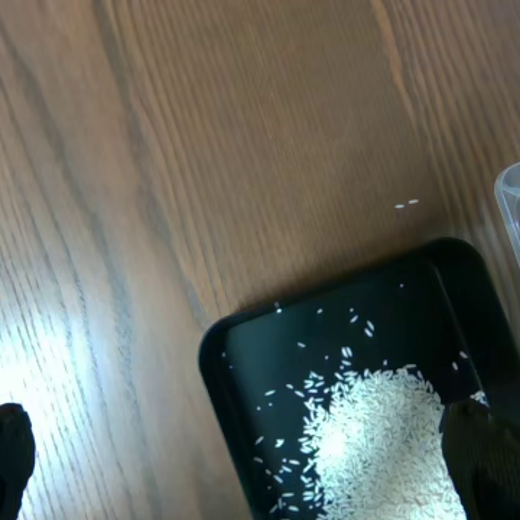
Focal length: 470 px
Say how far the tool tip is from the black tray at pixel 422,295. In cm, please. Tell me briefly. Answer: Around 26.1cm to the black tray at pixel 422,295.
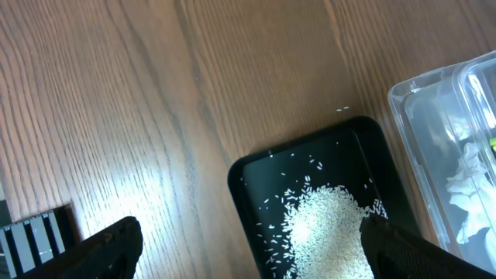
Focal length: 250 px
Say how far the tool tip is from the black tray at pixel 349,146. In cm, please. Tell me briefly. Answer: Around 26.2cm to the black tray at pixel 349,146.
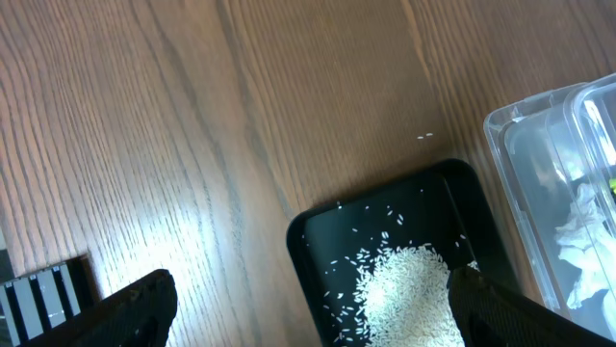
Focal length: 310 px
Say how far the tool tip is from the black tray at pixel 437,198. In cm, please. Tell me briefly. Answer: Around 26.1cm to the black tray at pixel 437,198.
